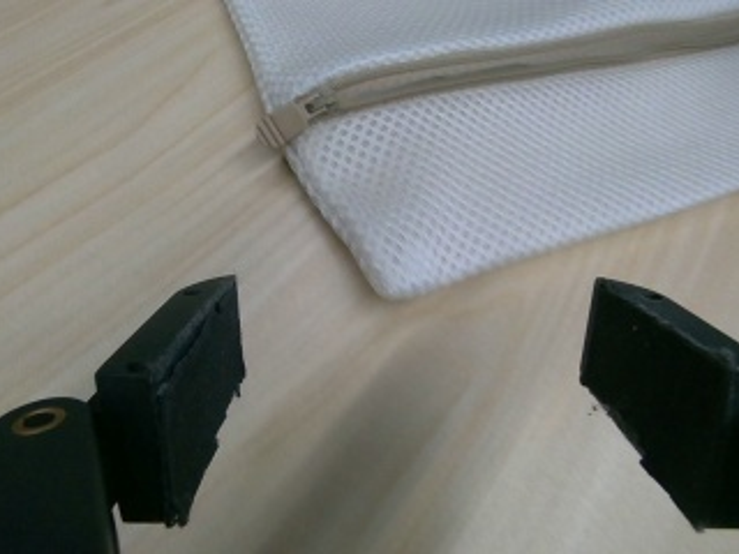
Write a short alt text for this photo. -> Two black gripper fingers reach toward a white mesh zippered pouch on a light wooden surface.
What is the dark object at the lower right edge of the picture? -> It is one of the gripper's black fingers, with a rough, worn edge.
Checking: how far is the point at (375, 345) from my camera right now, in millimeters? -> approx. 147 mm
Tell me the distance from the viewpoint to the point at (638, 423). (in millimeters) -> approx. 84 mm
Which is closer to the camera if you compare the point at (294, 88) and the point at (183, 495)? -> the point at (183, 495)
How far do you reckon the bag located at (525, 148) is from the point at (467, 118), in millimeters? -> approx. 23 mm
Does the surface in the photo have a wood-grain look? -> Yes, the surface has a pale wood grain.
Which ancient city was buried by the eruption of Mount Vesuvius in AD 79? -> Pompeii
